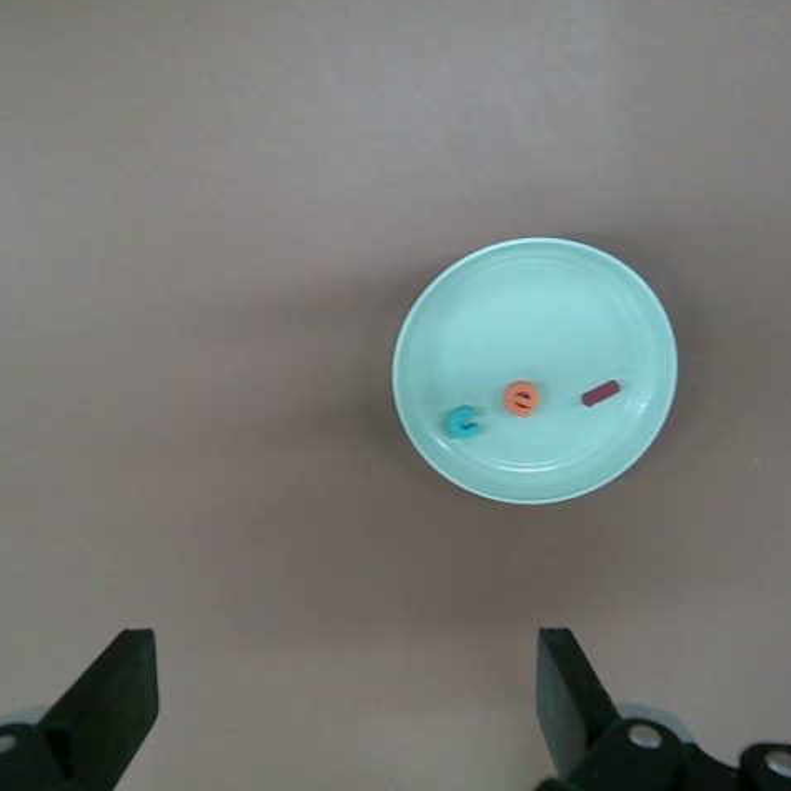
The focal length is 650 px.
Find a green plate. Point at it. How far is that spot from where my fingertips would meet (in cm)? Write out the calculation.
Where the fingertips would meet: pixel (349, 642), depth ~ 16.4 cm
Green plate: pixel (553, 315), depth ~ 46.2 cm
Forward = object depth - fingertip depth = 46.2 - 16.4 = 29.8 cm
Right of the fingertips ~ 12.8 cm
Down from the fingertips ~ -12.2 cm
Distance = sqrt(forward**2 + right**2 + down**2) = sqrt(29.8**2 + 12.8**2 + (-12.2)**2) = 34.7 cm
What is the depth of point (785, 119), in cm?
41.1
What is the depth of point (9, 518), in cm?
56.7
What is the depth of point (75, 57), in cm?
43.9
